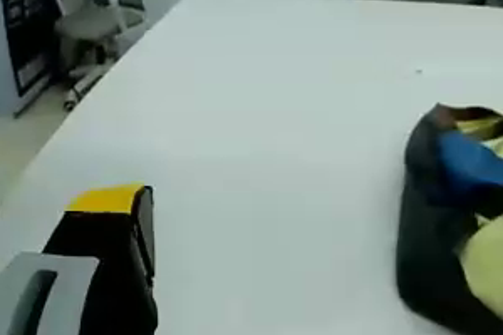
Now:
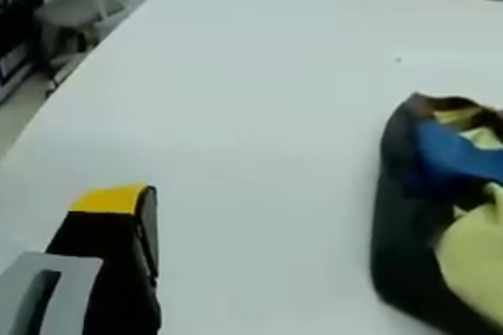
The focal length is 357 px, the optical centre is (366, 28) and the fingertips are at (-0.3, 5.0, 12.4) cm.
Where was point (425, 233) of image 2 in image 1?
[450, 241]
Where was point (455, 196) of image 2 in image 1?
[477, 205]
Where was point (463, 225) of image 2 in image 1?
[487, 233]
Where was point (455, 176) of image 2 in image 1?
[477, 185]
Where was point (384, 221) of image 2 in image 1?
[409, 230]
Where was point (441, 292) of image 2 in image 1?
[467, 300]
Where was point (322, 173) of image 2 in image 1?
[343, 183]
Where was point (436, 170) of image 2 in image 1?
[459, 179]
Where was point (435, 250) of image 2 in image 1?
[460, 257]
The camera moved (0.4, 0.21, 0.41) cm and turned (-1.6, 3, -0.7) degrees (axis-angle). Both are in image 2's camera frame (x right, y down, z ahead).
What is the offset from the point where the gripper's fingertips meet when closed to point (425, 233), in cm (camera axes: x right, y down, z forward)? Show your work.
Match in image 1: (450, 241)
Lens distortion: too large to triangulate
Depth: about 19.1 cm
Right of the camera: about 3.6 cm
Down from the camera: about 12.6 cm
Offset = (right, down, depth) - fingertips = (3.6, 12.6, 19.1) - (-0.3, 5.0, 12.4) = (3.9, 7.6, 6.7) cm
Would the fingertips close on that exact spot? no
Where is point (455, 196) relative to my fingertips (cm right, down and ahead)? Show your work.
Match in image 1: (477, 205)
Lens distortion: too large to triangulate
Depth: about 23.7 cm
Right of the camera: about 6.6 cm
Down from the camera: about 12.5 cm
Offset = (right, down, depth) - fingertips = (6.6, 12.5, 23.7) - (-0.3, 5.0, 12.4) = (6.9, 7.5, 11.3) cm
Would the fingertips close on that exact spot? no
